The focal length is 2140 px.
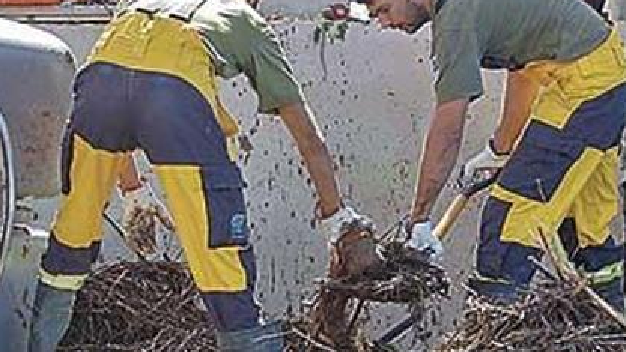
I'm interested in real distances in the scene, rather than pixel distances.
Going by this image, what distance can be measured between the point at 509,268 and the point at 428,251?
1.22 feet

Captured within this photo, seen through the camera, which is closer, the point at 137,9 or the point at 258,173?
the point at 137,9

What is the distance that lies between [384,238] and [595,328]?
137cm

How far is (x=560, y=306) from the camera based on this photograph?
17.8 ft

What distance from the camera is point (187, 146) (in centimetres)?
577

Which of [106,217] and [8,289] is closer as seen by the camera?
[8,289]

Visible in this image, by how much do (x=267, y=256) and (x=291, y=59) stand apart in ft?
2.32

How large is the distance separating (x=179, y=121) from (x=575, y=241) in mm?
1912

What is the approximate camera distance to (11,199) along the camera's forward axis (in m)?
5.63

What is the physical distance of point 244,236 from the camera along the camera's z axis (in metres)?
5.83

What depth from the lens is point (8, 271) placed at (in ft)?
20.1

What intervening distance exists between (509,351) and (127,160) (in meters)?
1.79

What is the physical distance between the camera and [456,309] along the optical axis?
761 centimetres

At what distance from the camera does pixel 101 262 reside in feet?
24.5

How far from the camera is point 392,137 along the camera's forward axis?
25.3 feet

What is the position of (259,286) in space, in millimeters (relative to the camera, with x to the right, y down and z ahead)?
(-190, 394, 7634)

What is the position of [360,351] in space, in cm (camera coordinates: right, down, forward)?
(14, 53, 645)

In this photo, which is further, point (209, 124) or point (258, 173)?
point (258, 173)

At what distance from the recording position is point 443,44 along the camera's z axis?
259 inches

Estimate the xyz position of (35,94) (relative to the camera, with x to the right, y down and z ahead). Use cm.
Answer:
(-78, -23, 605)

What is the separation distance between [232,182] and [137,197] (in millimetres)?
1541
